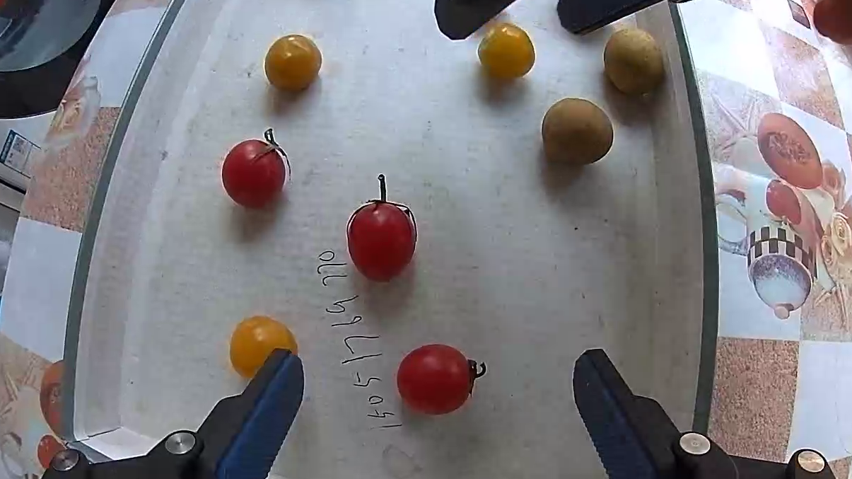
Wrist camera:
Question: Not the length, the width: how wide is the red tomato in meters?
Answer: I'd say 0.023 m.

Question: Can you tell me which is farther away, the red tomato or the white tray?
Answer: The white tray is farther.

